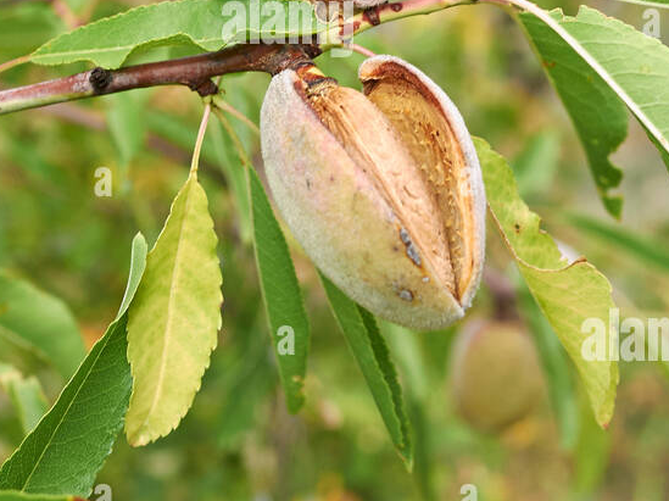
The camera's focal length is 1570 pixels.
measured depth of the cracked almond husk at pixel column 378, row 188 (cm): 21
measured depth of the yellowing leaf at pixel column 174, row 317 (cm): 22
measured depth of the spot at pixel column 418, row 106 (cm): 22
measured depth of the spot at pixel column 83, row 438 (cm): 21
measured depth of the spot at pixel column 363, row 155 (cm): 21
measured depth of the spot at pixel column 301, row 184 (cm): 21
